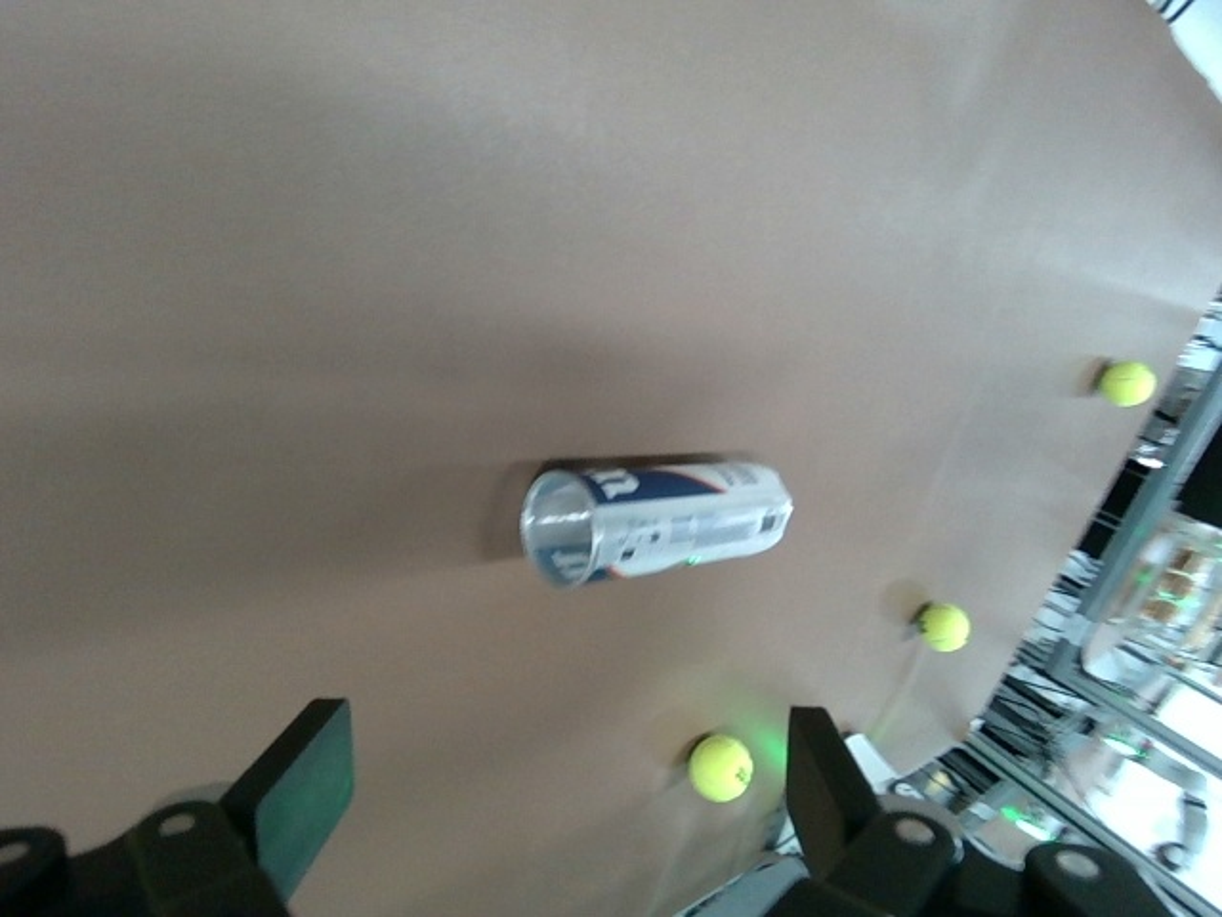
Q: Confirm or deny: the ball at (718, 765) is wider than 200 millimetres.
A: no
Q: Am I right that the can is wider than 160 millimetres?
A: no
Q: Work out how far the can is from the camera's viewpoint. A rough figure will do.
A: approx. 456 millimetres
